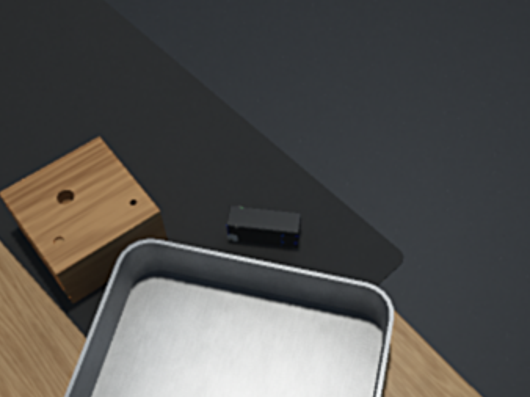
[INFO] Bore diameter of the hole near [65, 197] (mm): 16
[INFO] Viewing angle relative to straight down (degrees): 33
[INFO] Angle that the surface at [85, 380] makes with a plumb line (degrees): 0
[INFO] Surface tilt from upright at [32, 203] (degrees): 90
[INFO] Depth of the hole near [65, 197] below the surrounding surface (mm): 14
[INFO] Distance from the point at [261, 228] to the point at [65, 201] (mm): 180
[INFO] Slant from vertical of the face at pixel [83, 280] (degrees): 0
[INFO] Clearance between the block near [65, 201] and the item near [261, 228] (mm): 57
